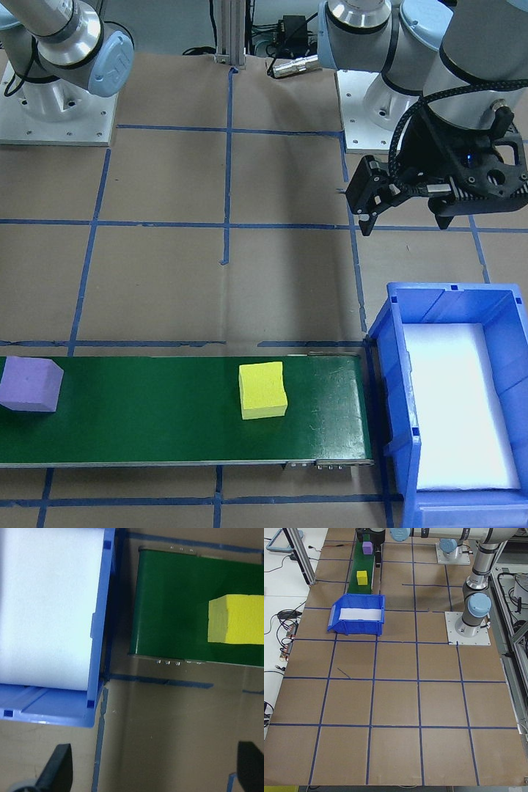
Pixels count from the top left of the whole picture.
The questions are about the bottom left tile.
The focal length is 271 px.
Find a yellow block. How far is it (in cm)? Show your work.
Location: (240, 620)
Edge pixels: (239, 645), (241, 594)
Size in the image = sqrt((241 - 239)**2 + (645 - 594)**2) = 51 px
Physical size ~ 6.0 cm
Depth = focal length * physical size / size in the image = 271 * 6.0 / 51 = 31.9 cm
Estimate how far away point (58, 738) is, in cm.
46.7
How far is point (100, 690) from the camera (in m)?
0.409
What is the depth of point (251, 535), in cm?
45.0
